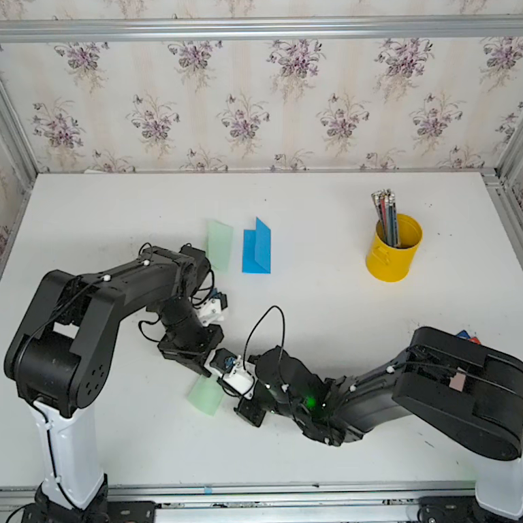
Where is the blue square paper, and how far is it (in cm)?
(256, 250), 103.2 cm
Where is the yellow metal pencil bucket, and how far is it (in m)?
(384, 261), 0.970 m
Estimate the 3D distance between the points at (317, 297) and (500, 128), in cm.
61.6
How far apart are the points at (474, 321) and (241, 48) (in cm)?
72.3
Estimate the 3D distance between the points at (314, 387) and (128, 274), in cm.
32.4
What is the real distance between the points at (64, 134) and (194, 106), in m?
0.324
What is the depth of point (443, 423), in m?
0.492
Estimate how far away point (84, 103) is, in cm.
111.8
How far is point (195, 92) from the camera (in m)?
1.112
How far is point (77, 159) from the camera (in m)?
1.236
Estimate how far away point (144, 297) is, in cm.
63.8
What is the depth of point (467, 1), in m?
0.966
